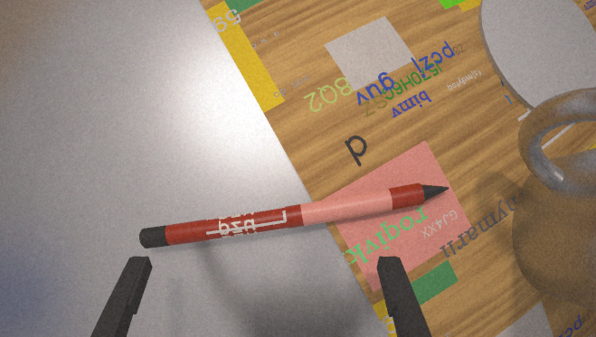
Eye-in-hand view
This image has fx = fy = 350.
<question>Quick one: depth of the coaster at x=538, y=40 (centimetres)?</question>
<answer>Approximately 15.2 cm.</answer>
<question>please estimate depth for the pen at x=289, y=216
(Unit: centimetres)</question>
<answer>14.2 cm from the camera.</answer>
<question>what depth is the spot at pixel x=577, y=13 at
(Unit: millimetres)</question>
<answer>Roughly 153 mm from the viewpoint.</answer>
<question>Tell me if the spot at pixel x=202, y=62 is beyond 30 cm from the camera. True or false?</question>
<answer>False.</answer>
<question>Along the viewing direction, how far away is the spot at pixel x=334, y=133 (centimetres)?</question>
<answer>About 15.5 cm from the camera.</answer>
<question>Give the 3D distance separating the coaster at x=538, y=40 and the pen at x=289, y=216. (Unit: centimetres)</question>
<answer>My estimate is 16.5 cm.</answer>
